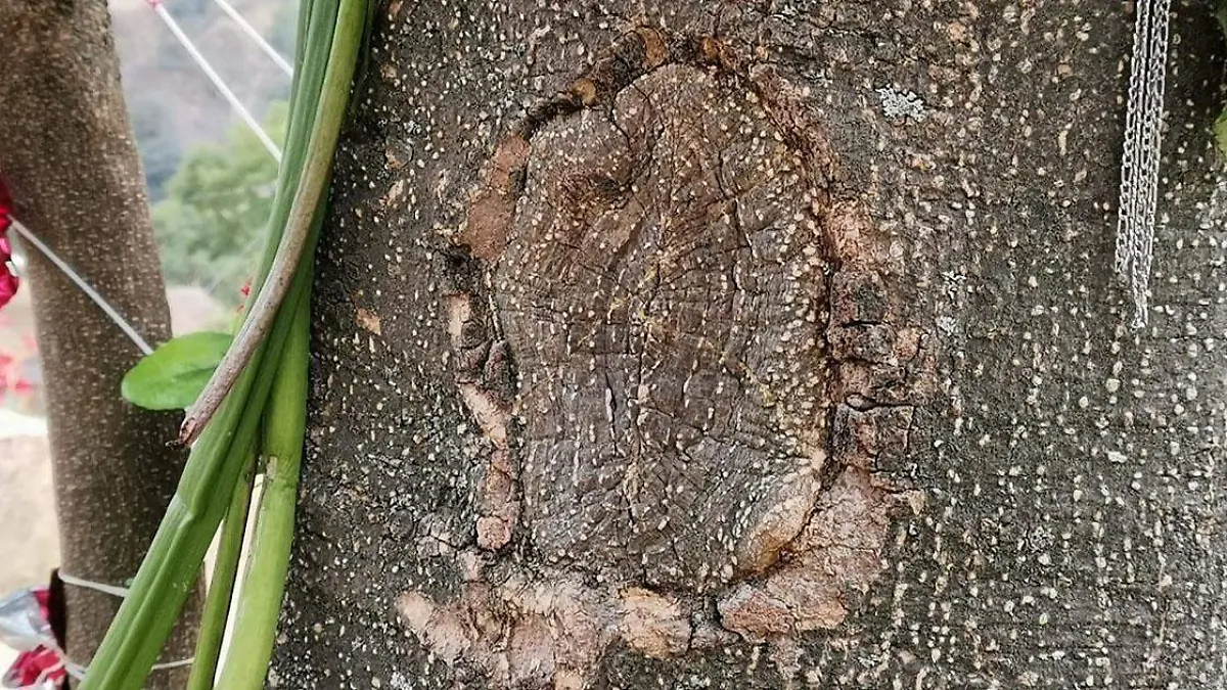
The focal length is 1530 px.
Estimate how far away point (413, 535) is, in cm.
53.6
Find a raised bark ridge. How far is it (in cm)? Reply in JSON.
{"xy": [668, 372], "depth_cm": 50.4}
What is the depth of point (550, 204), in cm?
50.9
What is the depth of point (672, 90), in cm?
49.8
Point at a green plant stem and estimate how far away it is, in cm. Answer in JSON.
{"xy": [272, 516], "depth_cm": 55.4}
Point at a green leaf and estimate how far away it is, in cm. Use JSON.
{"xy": [174, 371], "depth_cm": 67.8}
